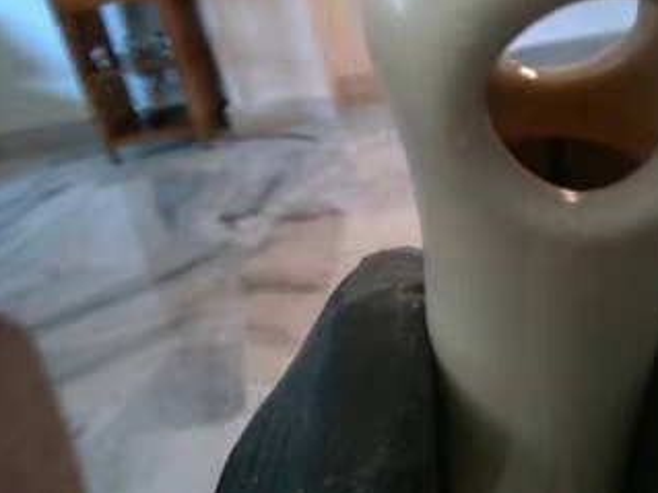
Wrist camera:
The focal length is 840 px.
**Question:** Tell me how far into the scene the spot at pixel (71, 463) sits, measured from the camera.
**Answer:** around 1002 mm

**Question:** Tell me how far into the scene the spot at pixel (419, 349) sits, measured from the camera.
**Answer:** around 70 mm

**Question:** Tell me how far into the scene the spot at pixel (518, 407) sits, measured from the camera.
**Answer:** around 69 mm

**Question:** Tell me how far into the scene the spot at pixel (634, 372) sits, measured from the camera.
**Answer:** around 69 mm

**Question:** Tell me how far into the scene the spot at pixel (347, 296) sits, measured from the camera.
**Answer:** around 82 mm

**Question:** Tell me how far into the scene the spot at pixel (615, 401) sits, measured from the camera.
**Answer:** around 70 mm

